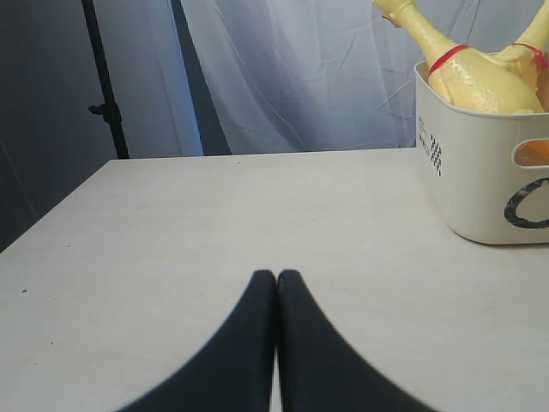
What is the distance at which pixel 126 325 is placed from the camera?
391mm

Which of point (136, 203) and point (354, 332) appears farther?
point (136, 203)

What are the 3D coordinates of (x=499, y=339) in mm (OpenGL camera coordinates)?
(177, -120, -334)

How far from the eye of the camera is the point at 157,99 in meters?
1.11

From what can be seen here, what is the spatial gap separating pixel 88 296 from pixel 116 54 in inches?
30.16

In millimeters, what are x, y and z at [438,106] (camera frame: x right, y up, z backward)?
(170, 82, -437)

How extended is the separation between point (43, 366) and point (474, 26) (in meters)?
0.75

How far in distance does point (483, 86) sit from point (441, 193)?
118 mm

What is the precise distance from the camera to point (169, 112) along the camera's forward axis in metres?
1.13

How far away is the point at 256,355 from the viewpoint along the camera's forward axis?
2.95 inches

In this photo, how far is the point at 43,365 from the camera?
0.36m

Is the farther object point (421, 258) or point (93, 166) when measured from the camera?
point (93, 166)

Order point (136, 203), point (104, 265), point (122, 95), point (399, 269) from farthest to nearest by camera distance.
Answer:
point (122, 95) > point (136, 203) > point (104, 265) > point (399, 269)

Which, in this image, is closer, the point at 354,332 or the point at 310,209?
the point at 354,332

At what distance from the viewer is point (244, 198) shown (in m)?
0.58

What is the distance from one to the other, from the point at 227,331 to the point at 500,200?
1.276 feet

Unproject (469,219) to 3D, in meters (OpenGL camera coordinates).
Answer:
(0.198, -0.033, -0.429)

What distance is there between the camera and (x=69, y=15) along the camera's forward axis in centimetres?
94.9

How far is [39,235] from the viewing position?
1.814ft

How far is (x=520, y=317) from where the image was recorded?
1.151 feet

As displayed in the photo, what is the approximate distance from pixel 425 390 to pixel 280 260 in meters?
0.19

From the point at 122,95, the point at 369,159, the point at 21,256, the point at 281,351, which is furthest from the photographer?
the point at 122,95

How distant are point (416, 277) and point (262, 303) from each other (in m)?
0.35
